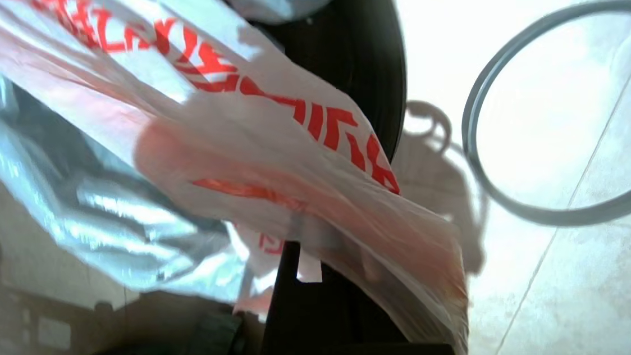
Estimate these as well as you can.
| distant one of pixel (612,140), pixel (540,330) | pixel (540,330) |
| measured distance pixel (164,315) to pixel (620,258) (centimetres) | 68 |
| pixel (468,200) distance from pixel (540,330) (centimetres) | 24 |
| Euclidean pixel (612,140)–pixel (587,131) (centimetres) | 3 |
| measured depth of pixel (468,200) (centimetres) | 48 |
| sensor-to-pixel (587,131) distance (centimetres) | 43 |
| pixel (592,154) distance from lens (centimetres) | 44 |
